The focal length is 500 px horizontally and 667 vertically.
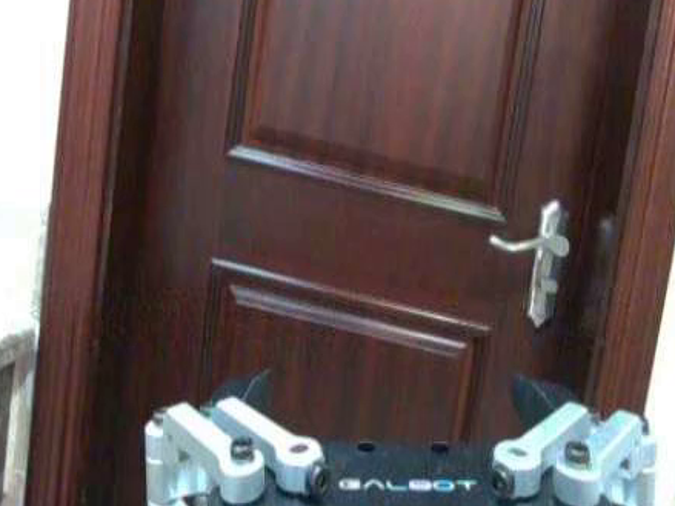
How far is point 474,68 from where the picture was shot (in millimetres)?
742

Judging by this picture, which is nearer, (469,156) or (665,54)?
(665,54)

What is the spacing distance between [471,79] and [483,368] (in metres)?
0.338

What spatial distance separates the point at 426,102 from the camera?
2.470 feet

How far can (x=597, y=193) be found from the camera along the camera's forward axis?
2.339 feet

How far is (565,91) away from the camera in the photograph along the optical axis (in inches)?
28.86

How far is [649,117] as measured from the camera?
24.59 inches

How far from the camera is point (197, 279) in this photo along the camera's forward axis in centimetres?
80.5

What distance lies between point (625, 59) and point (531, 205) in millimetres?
202

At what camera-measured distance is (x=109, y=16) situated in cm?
67.0

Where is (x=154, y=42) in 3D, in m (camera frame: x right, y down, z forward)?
(-0.269, -0.234, 0.744)

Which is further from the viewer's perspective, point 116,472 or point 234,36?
point 116,472

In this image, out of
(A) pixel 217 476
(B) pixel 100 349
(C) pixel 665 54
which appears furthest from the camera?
(B) pixel 100 349

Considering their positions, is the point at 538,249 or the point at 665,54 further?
the point at 538,249

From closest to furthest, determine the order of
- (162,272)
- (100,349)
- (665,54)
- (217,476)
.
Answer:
(217,476) → (665,54) → (100,349) → (162,272)

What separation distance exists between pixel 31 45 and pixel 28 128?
8.6 cm

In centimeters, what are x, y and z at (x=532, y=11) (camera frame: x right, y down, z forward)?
(29.6, -27.3, 72.6)

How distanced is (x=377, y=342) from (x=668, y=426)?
1.370 ft

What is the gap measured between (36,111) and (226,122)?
0.840 feet

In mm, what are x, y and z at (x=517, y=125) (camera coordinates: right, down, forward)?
(276, -146, 744)

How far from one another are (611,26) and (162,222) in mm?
724

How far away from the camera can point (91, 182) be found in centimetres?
69.0

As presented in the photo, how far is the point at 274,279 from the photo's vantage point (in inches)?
31.33
